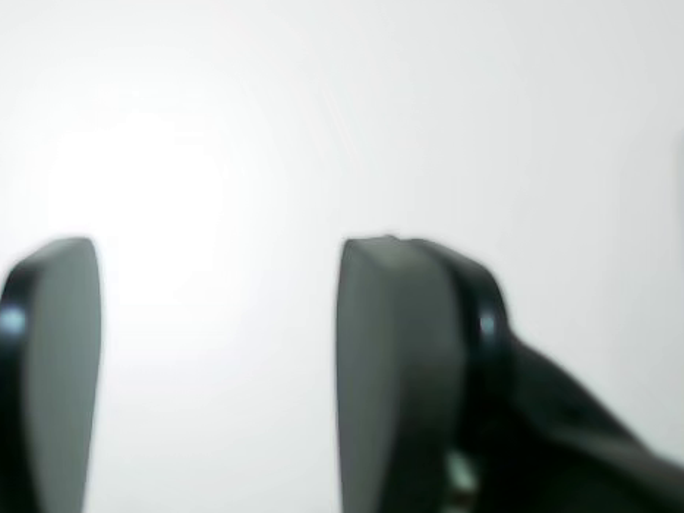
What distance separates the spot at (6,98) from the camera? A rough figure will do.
204 millimetres
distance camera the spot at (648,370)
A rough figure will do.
191 millimetres
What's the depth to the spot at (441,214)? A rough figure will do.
203 millimetres
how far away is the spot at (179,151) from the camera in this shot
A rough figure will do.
203 millimetres
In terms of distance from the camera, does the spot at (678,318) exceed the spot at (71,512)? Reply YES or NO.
YES
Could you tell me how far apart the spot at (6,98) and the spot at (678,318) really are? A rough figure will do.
175 millimetres
